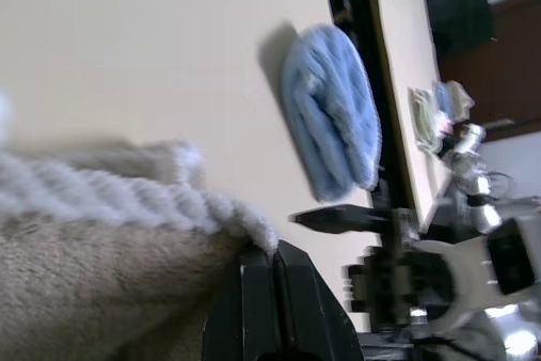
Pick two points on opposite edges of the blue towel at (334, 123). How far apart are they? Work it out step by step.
Actual size ~ 14.9 cm
Edges: (306, 32), (353, 184)
Apparent size = sqrt((353 - 306)**2 + (184 - 32)**2) = 159 px
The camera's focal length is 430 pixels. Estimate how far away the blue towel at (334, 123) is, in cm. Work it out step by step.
Distance = focal length * actual size / apparent size = 430 * 14.9 / 159 = 40.3 cm
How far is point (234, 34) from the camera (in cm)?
32.2
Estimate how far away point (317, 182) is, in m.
0.418
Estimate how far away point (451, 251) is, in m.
0.269
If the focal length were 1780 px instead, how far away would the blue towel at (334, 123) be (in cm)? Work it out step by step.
Distance = focal length * actual size / apparent size = 1780 * 14.9 / 159 = 166.8 cm
